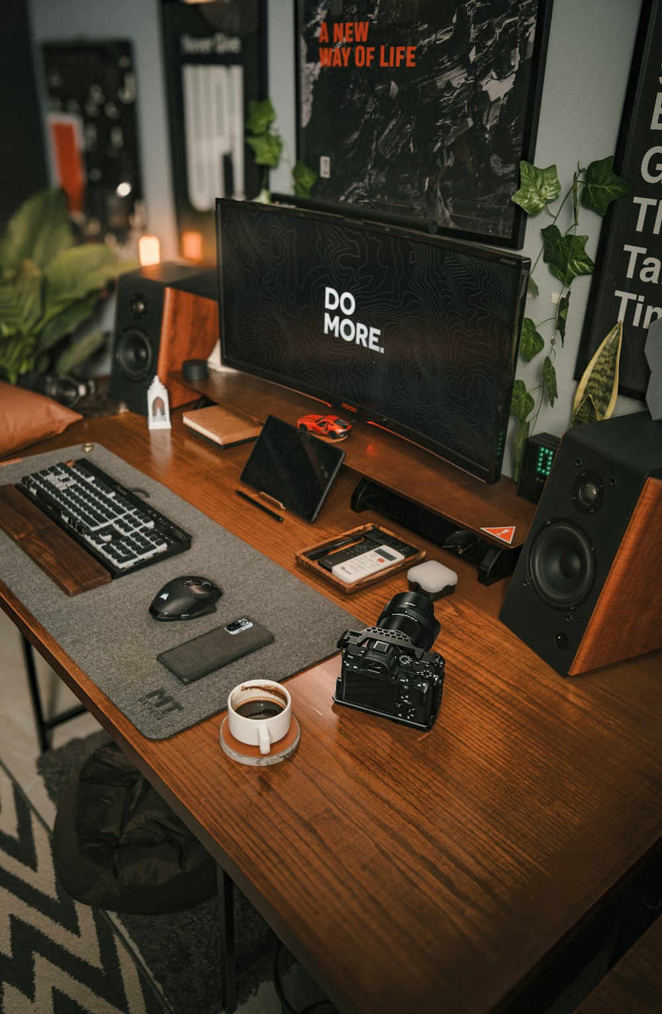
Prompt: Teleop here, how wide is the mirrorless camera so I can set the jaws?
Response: 0.5 feet.

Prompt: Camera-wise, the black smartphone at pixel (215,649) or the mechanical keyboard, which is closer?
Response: The black smartphone.

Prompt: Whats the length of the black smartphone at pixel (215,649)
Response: 0.5 feet.

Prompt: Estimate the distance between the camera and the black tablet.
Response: 6.3 feet.

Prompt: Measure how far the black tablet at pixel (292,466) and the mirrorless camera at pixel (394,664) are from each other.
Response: 1.9 feet.

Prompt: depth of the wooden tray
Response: 5.5 feet.

